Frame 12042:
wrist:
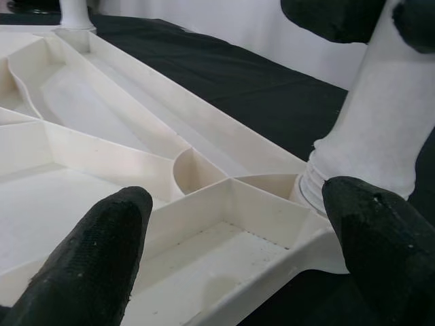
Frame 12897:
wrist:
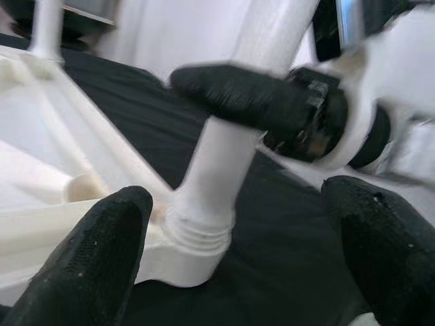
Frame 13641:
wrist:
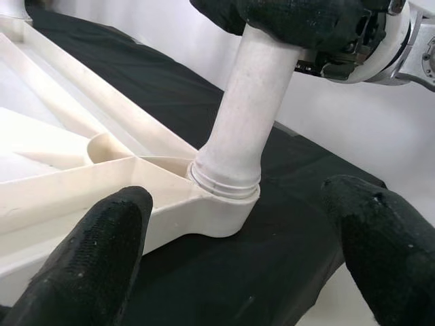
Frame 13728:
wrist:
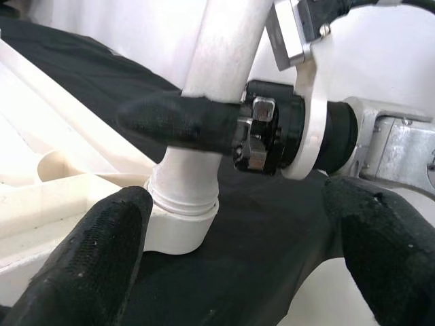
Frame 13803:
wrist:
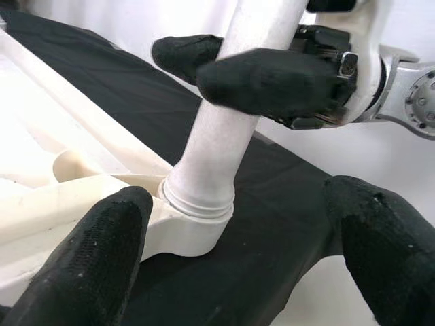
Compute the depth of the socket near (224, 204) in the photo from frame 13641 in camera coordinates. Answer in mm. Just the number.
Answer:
200
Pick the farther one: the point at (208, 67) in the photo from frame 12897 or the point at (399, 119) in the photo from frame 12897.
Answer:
point at (399, 119) in the photo from frame 12897
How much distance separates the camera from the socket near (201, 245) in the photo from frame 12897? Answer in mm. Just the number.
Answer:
192
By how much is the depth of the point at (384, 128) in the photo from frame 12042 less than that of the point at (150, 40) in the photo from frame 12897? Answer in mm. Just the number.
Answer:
693
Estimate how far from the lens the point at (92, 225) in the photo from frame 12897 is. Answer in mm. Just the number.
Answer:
71
